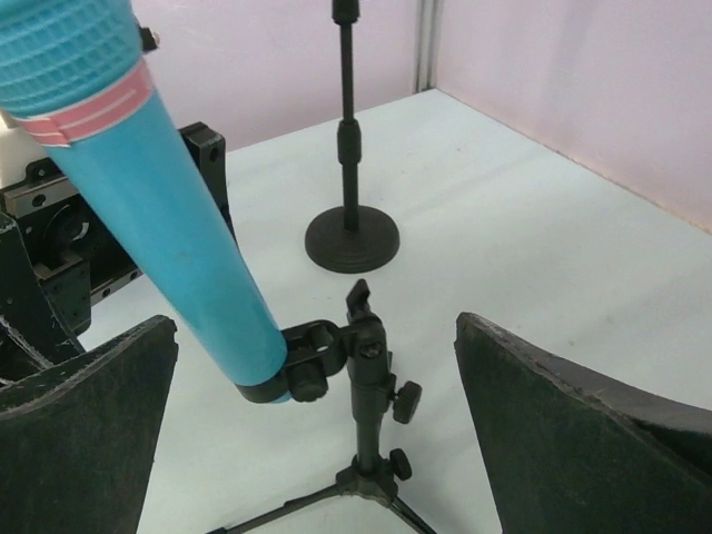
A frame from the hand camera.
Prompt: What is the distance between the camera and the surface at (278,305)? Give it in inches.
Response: 19.4in

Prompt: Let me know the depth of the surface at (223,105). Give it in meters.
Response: 0.744m

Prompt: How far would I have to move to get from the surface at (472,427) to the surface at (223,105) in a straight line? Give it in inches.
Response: 23.8in

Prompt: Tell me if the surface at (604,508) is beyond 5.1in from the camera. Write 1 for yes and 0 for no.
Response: 0

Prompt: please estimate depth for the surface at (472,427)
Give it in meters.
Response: 0.393m

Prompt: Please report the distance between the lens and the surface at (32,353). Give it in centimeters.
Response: 17.2cm

